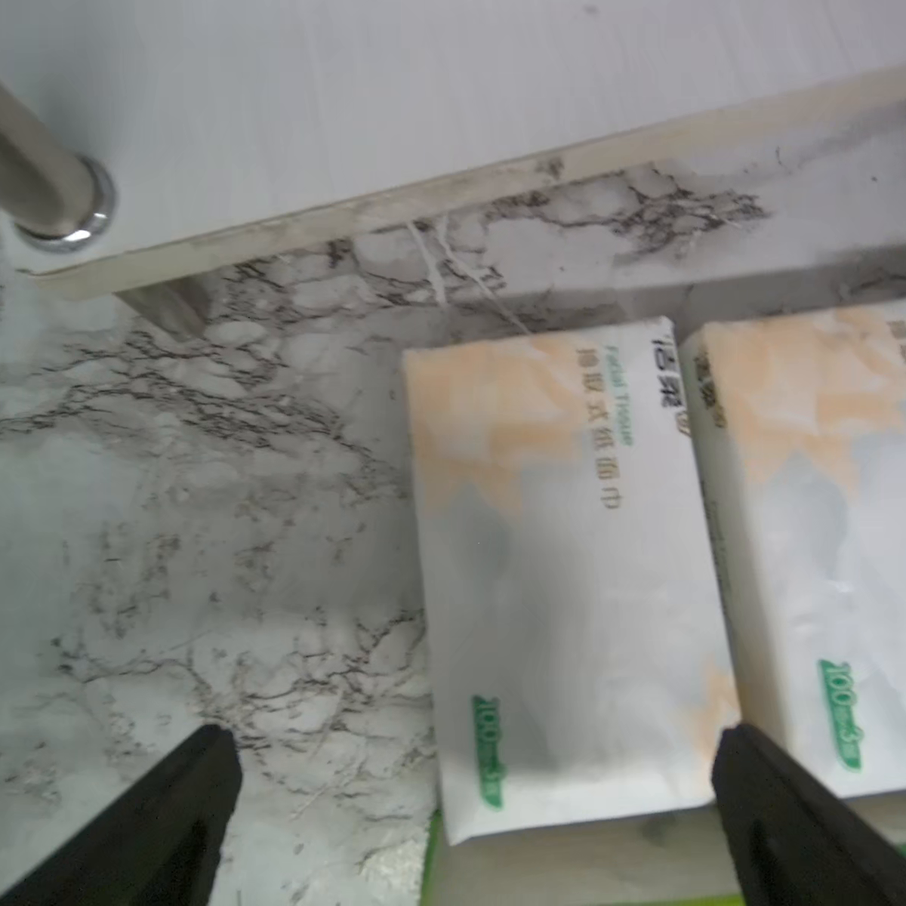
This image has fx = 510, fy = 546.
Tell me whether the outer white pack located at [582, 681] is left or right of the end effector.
right
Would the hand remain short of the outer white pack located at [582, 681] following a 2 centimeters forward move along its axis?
yes
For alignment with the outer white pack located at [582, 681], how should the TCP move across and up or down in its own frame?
3.2 centimeters right, 2.3 centimeters down
